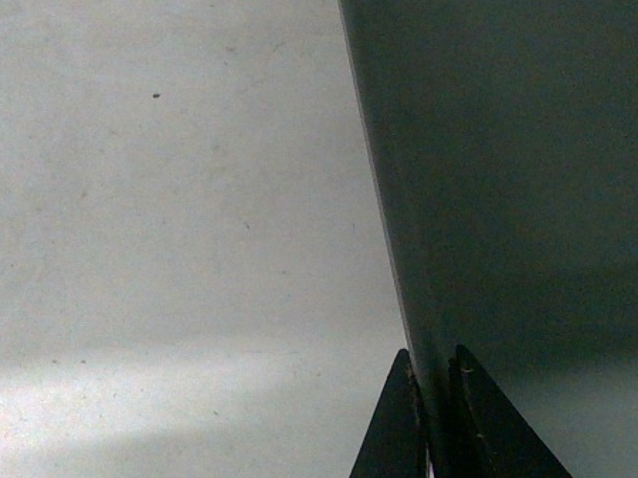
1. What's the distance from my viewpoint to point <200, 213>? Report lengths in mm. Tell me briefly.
Around 204 mm.
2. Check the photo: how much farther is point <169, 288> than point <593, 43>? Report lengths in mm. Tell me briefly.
Roughly 48 mm farther from the camera.
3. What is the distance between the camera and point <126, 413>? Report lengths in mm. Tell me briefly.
173 mm from the camera.
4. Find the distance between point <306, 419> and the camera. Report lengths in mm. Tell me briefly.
About 172 mm.
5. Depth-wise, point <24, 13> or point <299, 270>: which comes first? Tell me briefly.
Point <299, 270> is nearer.
